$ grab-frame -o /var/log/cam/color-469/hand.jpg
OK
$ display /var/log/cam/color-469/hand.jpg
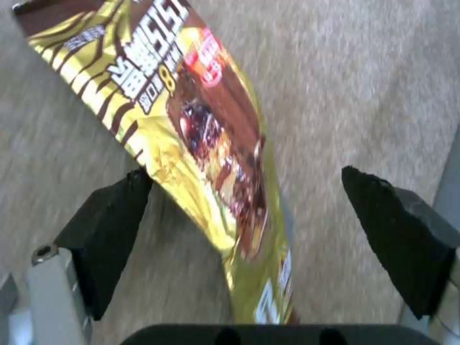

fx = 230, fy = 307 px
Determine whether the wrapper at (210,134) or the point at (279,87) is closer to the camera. The wrapper at (210,134).
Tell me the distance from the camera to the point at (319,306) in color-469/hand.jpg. Approximately 182 mm.
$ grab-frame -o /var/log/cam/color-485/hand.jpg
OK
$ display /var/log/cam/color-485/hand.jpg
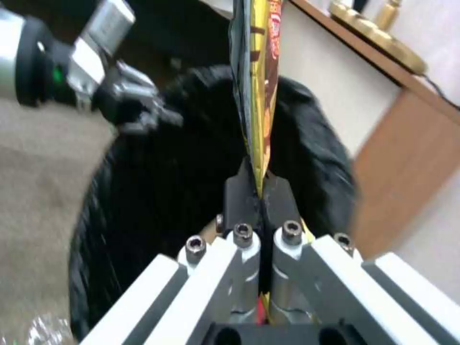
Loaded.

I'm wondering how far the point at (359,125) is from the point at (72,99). Approximately 409 mm.
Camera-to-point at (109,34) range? Approximately 243 mm.
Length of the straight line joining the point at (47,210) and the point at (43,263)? Approximately 88 mm.
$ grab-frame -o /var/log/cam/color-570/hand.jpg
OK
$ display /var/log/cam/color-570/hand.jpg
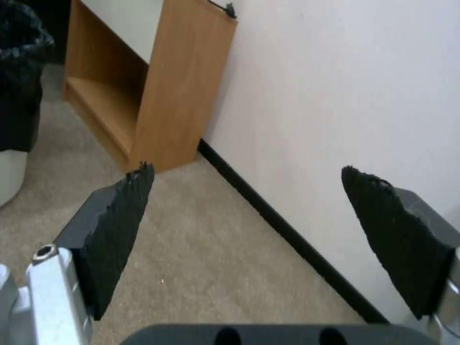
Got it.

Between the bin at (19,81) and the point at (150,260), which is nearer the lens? The bin at (19,81).
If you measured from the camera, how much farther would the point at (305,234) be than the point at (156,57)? Approximately 265 mm.
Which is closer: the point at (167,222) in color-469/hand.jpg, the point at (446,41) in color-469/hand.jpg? The point at (167,222) in color-469/hand.jpg.
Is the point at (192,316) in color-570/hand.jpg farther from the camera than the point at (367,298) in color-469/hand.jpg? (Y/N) Y.
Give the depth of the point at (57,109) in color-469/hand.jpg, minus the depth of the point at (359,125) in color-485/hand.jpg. -278 mm.
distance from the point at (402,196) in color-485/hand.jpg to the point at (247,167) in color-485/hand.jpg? Approximately 487 mm.
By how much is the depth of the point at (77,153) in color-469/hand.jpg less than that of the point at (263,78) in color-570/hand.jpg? 753 mm.
